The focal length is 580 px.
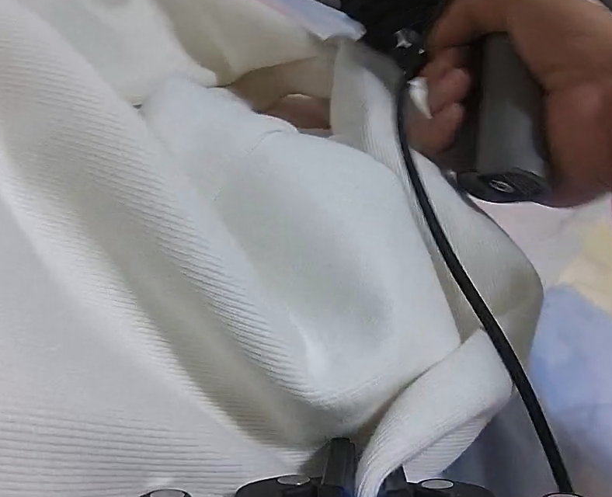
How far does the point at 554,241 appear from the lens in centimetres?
49.5

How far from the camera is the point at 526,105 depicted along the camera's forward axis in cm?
21.8

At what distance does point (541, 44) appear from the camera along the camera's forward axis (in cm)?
21.6

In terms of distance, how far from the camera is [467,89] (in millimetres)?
245
